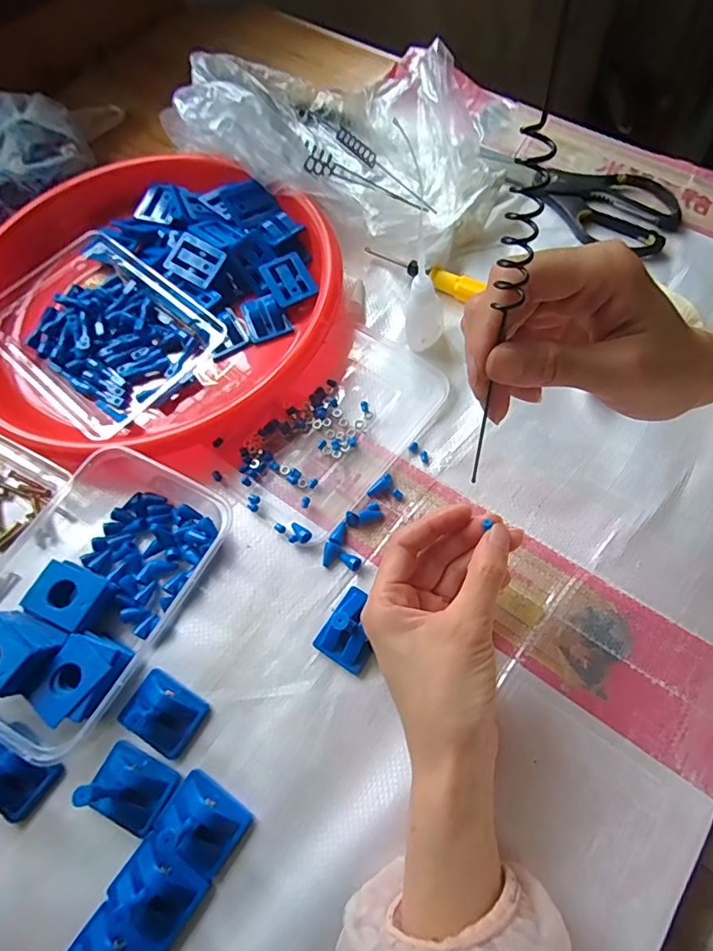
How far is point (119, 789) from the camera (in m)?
0.26
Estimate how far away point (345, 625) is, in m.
0.31
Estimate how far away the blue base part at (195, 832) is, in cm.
27.8
